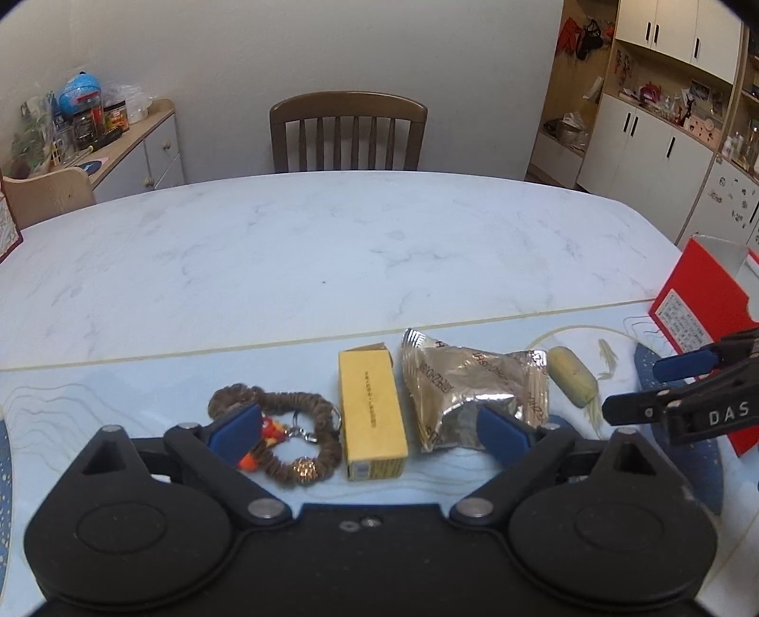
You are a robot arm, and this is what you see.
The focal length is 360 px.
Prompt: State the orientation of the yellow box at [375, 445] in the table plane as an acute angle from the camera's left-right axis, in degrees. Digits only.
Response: 83

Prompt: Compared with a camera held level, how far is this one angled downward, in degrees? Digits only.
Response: 44

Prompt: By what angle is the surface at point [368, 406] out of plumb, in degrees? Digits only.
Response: 89

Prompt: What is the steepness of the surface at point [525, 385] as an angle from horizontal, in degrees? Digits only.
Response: 33

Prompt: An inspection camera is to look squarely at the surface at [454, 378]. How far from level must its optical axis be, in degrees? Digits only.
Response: 66

